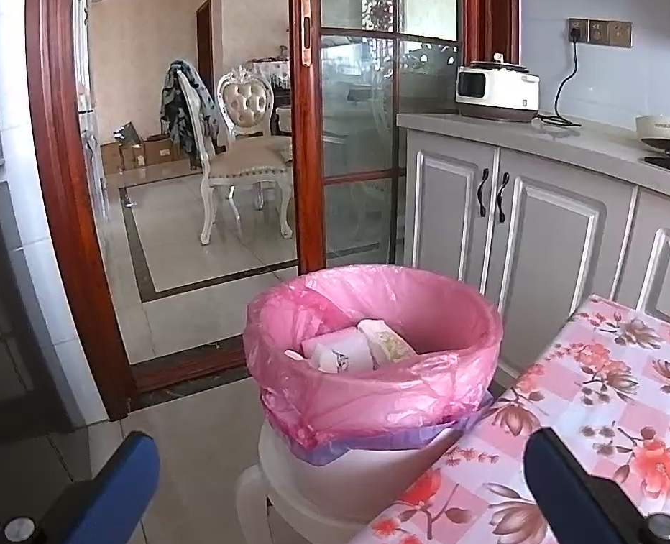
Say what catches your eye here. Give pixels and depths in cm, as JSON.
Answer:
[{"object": "trash bin", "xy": [372, 392], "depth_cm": 33.7}, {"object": "white stool", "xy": [287, 499], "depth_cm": 47.2}]

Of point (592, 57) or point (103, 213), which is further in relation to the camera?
point (103, 213)

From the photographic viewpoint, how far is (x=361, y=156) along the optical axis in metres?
1.490

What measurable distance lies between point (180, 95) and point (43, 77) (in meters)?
1.560

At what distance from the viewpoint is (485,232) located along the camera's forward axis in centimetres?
111.2

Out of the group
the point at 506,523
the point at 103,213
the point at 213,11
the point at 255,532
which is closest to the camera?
the point at 506,523

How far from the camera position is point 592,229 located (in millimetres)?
819

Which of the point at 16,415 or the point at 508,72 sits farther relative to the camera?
the point at 508,72

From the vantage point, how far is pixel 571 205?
855 mm

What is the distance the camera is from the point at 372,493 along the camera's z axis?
39.7 centimetres

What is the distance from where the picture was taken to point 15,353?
2.258 feet

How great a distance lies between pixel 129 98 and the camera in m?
4.713

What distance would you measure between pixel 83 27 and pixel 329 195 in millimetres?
2318

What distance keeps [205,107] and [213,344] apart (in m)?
1.498

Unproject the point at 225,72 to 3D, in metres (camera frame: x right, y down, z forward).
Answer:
(-1.204, -2.225, 4.458)

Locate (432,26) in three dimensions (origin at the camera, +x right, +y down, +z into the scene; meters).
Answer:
(0.348, -0.906, 1.424)

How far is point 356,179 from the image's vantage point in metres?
1.501

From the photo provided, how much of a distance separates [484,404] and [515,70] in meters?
1.155
